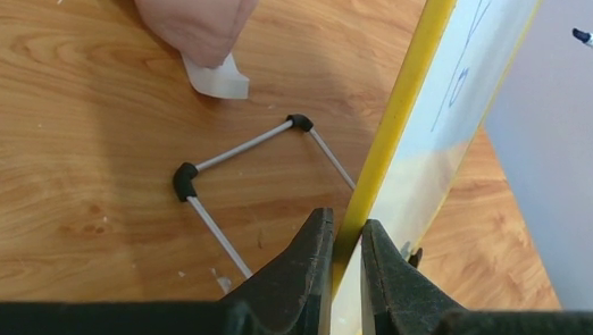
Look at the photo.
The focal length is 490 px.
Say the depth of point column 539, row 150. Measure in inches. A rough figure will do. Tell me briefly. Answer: From the viewpoint of this photo, point column 539, row 150 is 32 inches away.
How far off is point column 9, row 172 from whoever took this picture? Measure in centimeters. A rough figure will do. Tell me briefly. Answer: From where the picture was taken, point column 9, row 172 is about 24 centimeters away.
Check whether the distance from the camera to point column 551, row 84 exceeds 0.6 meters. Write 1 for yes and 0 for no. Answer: 1
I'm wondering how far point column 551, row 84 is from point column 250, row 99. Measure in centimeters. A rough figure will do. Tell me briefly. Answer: Measured point to point, point column 250, row 99 and point column 551, row 84 are 62 centimeters apart.
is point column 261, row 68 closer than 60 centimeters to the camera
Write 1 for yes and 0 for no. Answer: 1
